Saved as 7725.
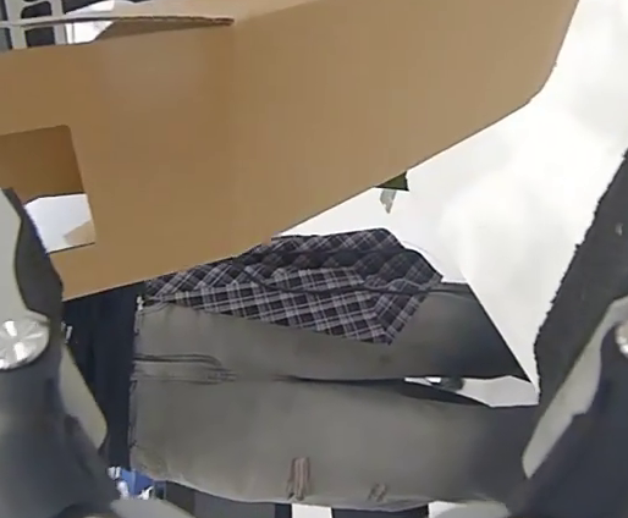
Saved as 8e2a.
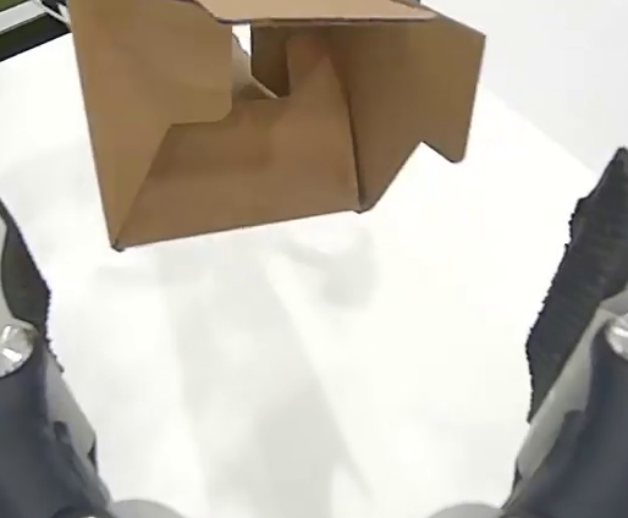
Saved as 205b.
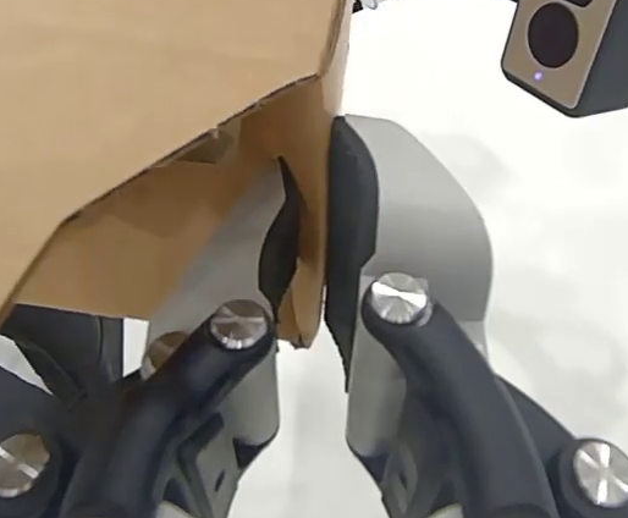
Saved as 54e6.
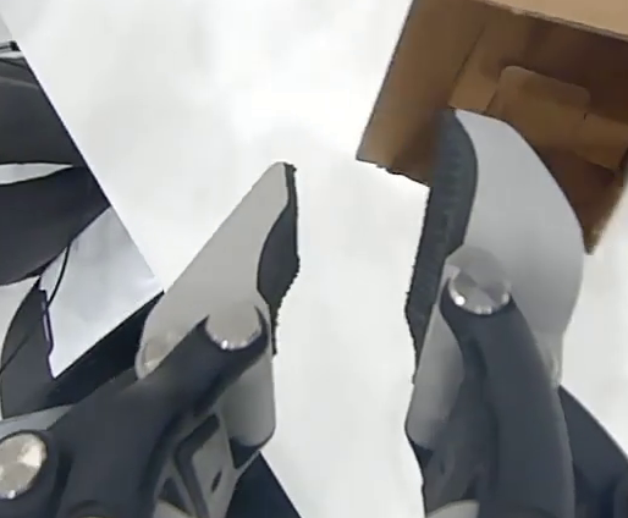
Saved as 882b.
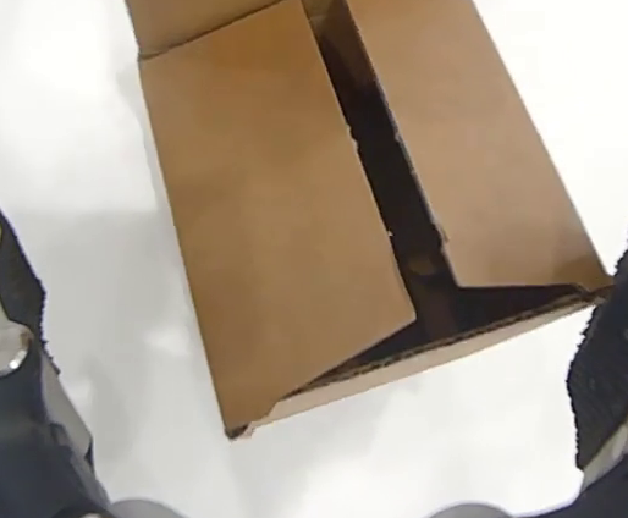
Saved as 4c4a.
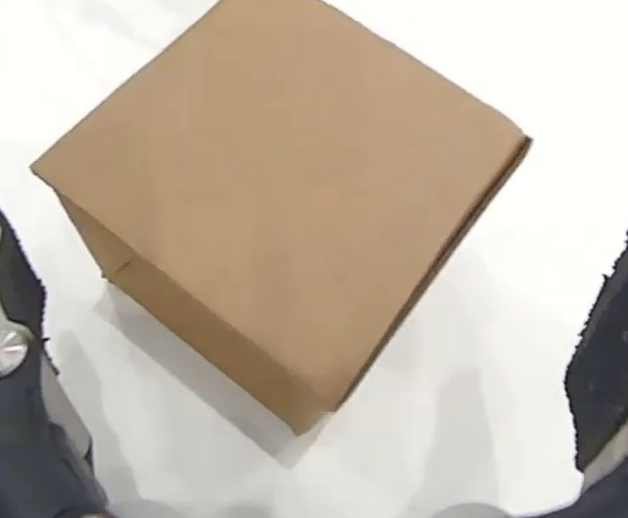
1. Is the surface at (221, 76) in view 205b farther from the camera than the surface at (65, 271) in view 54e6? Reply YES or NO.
NO
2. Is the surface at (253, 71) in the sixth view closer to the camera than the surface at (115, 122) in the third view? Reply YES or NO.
NO
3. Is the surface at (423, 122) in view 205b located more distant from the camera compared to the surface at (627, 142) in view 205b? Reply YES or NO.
YES
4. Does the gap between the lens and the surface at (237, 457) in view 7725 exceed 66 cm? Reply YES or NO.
YES
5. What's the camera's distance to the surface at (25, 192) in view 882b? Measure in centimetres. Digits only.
19.1
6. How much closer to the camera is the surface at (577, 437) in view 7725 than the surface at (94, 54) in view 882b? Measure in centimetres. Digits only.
11.7
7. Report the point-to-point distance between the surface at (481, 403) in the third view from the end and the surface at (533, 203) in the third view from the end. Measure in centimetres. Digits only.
3.9
